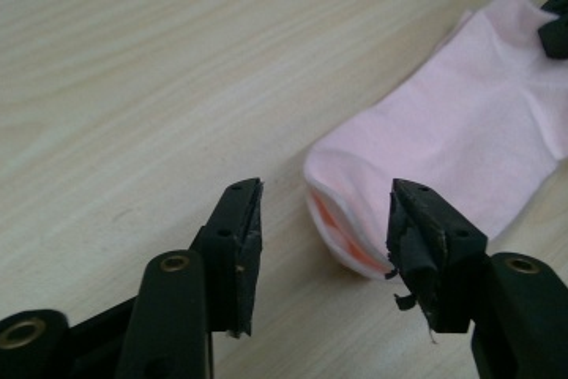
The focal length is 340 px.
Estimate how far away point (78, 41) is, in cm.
17.5
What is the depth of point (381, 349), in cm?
13.8
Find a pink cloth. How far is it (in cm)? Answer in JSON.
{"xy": [499, 109], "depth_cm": 17.5}
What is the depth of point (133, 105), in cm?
16.6
